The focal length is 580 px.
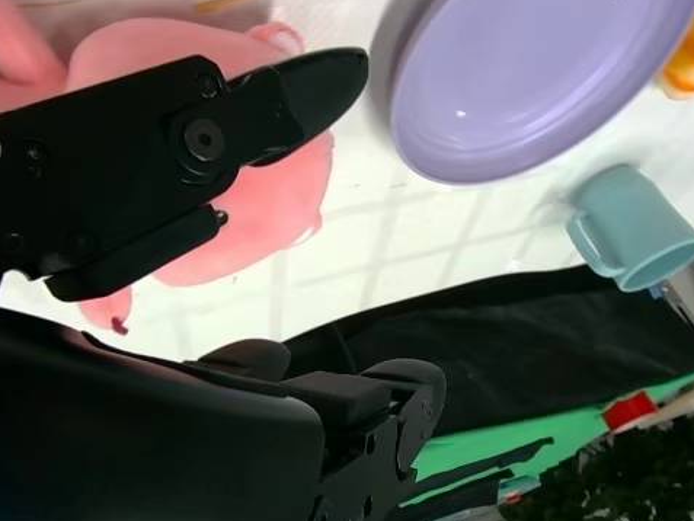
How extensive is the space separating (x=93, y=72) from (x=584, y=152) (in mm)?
391

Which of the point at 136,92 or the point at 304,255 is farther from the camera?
the point at 304,255

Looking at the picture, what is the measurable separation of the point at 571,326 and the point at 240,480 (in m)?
1.08

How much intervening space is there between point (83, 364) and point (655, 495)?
17.529 ft

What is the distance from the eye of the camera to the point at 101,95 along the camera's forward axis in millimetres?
75

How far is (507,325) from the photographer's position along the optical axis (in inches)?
40.65

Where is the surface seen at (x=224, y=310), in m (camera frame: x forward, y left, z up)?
(0.485, 0.104, -0.043)

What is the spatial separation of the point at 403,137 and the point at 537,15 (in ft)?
0.34

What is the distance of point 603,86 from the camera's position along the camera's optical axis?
0.40m

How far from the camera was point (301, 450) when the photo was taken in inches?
3.21

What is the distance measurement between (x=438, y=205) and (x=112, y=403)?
422mm

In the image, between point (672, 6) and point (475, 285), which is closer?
point (672, 6)

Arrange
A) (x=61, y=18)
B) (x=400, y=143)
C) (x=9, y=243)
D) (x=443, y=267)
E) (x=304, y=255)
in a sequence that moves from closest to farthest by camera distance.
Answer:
1. (x=9, y=243)
2. (x=61, y=18)
3. (x=400, y=143)
4. (x=304, y=255)
5. (x=443, y=267)

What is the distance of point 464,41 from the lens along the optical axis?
329mm

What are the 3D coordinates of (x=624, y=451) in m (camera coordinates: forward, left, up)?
(4.536, -2.223, -1.534)

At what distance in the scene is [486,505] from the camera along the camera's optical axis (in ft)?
4.96

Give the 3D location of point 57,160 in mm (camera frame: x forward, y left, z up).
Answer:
(71, 36, 12)

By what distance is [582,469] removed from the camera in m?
4.52

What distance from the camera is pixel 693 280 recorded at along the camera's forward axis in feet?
6.81

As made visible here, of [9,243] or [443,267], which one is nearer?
[9,243]

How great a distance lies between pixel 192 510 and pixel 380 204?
0.38 metres

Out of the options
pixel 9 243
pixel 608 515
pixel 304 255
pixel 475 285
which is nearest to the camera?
pixel 9 243

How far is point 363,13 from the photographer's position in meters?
0.29
